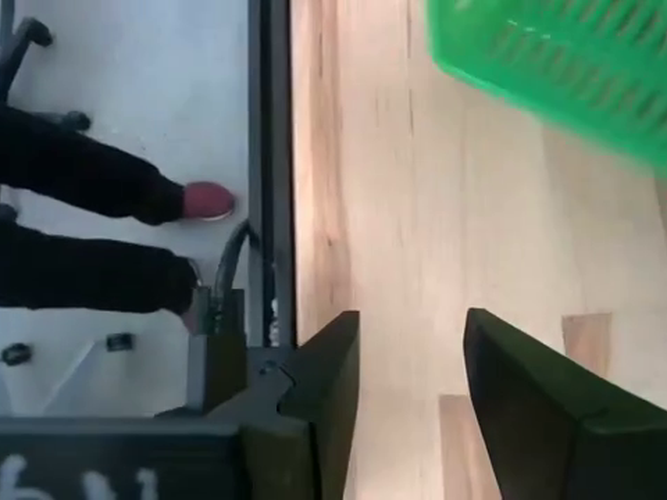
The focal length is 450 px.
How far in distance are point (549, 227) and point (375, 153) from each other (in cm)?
7.7

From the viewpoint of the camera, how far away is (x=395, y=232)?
7.30 inches

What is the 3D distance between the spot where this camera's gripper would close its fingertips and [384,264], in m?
0.079

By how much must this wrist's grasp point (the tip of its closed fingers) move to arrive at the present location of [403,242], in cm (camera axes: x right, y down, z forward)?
(1.0, -2.2, 7.5)

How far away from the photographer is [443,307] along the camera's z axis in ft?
0.567

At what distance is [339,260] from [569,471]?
14.0cm

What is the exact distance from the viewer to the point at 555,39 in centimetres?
16.5

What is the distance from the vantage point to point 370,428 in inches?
6.94

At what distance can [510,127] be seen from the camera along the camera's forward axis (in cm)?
17.3

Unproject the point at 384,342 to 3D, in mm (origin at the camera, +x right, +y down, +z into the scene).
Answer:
(21, 37, 180)

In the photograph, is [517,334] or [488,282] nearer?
[517,334]

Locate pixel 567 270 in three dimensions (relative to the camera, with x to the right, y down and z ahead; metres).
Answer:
(0.085, 0.007, 0.157)

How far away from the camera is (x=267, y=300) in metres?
0.195

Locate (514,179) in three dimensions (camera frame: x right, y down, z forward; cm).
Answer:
(7.0, -2.7, 16.9)

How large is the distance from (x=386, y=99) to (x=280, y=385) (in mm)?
157

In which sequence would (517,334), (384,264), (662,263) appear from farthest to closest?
(384,264) → (662,263) → (517,334)

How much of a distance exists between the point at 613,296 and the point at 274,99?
0.164 m

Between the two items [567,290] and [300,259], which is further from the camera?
[300,259]

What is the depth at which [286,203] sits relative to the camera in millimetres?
202

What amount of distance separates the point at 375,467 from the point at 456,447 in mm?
33

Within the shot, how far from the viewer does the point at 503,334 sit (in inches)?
3.43

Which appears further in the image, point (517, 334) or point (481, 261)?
point (481, 261)

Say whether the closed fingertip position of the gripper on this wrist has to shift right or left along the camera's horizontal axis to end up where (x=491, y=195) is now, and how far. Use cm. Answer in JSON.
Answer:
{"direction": "right", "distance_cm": 4.2}

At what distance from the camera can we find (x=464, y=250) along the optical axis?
0.173 metres

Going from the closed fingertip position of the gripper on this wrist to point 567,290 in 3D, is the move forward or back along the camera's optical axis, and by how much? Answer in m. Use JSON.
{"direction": "forward", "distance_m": 0.048}

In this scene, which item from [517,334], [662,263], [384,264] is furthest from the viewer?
[384,264]
